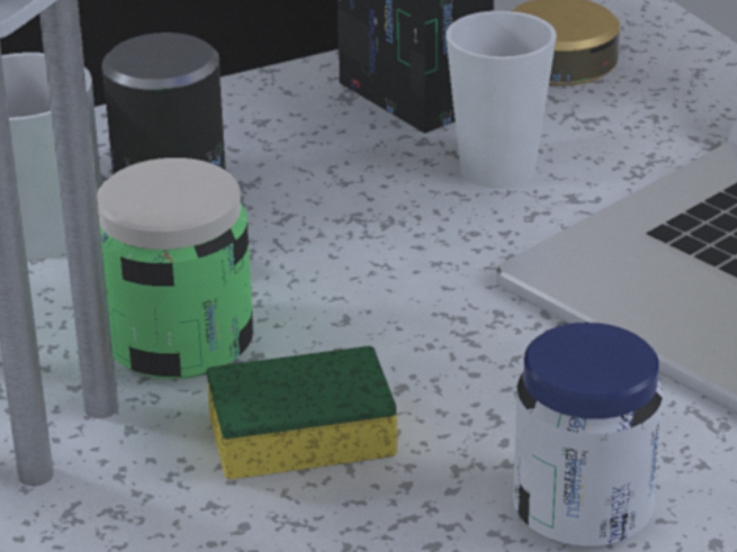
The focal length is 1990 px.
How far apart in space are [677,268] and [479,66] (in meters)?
0.18

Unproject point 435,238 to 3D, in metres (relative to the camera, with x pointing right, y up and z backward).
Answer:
(0.042, 0.024, -1.268)

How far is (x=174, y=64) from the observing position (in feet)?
4.06

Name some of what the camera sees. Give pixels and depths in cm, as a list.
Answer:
- sponge (301, 412): 105.5 cm
- can (164, 101): 122.4 cm
- jar (587, 434): 96.8 cm

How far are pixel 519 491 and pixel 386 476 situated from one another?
0.08m

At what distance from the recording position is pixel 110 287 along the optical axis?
1117mm

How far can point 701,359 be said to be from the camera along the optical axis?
3.710ft

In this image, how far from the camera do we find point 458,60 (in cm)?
127.4

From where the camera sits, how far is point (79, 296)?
41.99 inches

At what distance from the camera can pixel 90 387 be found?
43.27 inches

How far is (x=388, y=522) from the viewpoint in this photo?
1.03 meters

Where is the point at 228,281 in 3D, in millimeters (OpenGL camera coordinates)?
(-79, -3, -1117)

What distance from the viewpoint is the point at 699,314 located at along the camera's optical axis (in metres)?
1.17
